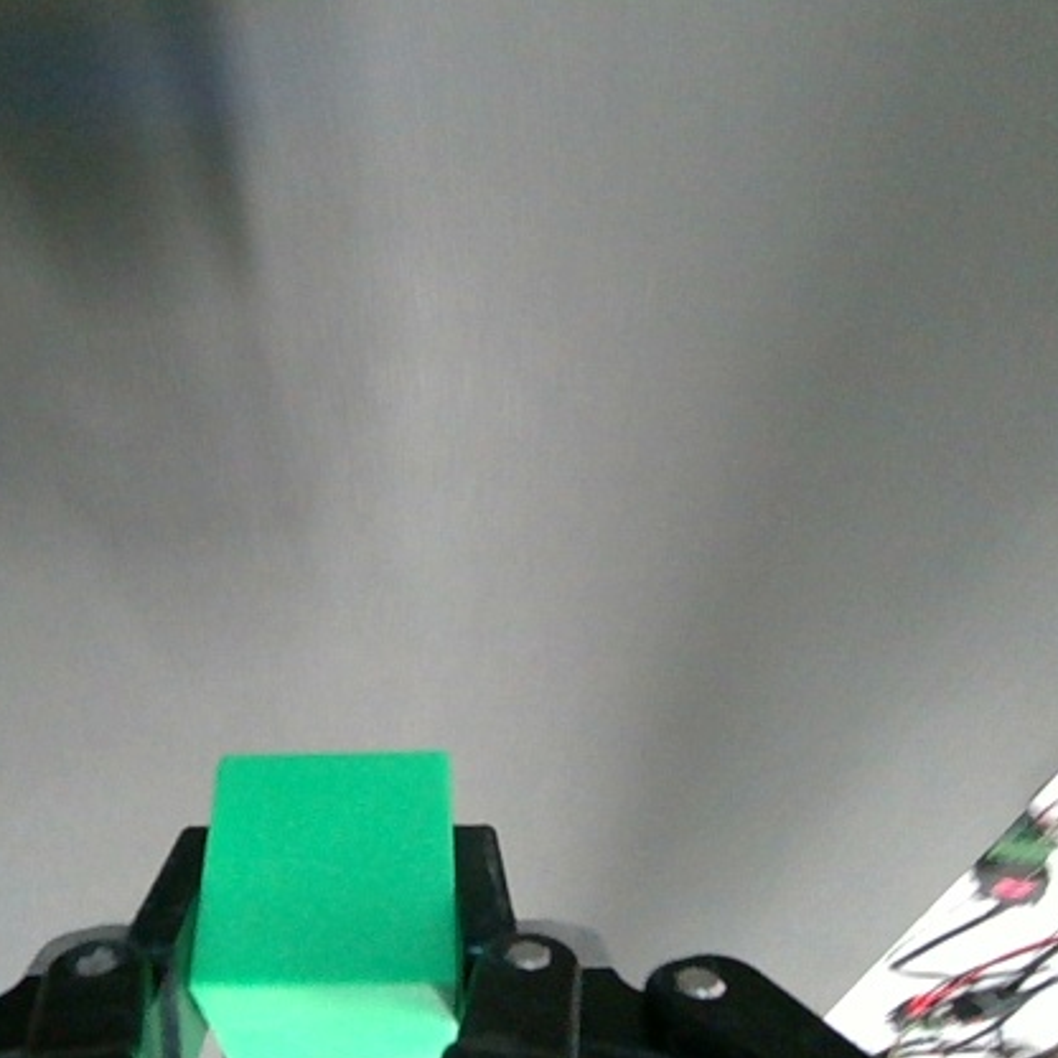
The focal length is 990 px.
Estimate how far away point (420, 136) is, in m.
0.175
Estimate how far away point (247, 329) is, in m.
0.198
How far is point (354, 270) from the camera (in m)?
0.192
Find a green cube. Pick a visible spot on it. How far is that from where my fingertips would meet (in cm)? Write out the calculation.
Where the fingertips would meet: pixel (340, 925), depth ≈ 16.4 cm
Green cube: pixel (324, 962), depth ≈ 12.6 cm
Ahead = object depth − fingertip depth = 12.6 − 16.4 = -3.8 cm
Right of the fingertips ≈ 0.0 cm
Down from the fingertips ≈ -1.0 cm
Straight-line distance = √(ahead² + right² + down²) = √((-3.8)² + 0.0² + (-1.0)²) = 3.9 cm
